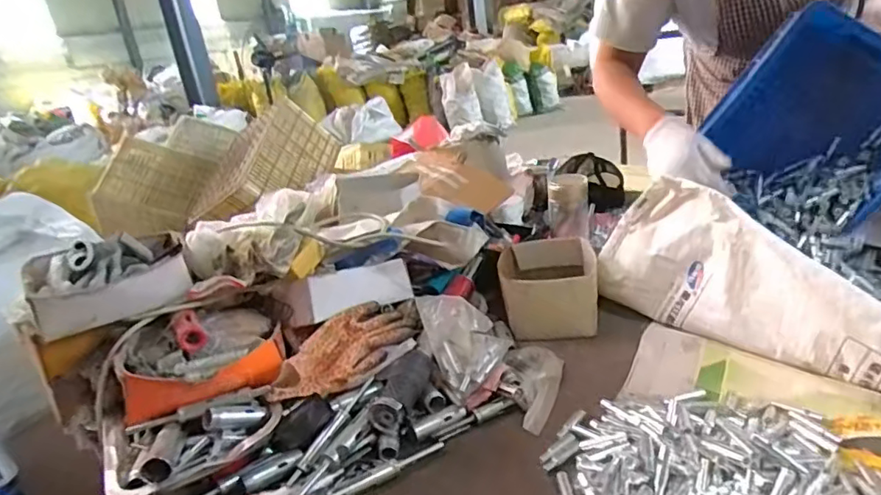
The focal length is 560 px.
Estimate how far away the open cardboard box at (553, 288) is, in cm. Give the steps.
Edges: (549, 238), (548, 339)
True span ≈ 16.1 cm
Span in the image = √((549 - 548)² + (339 - 238)²) = 101 px
Depth = focal length · true span / span in the image = 560 · 16.1 / 101 = 89.3 cm
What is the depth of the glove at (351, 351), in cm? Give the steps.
Edges: (267, 400), (410, 302)
True span ≈ 22.4 cm
Span in the image = √((410 - 267)² + (400 - 302)²) = 173 px
Depth = focal length · true span / span in the image = 560 · 22.4 / 173 = 72.5 cm
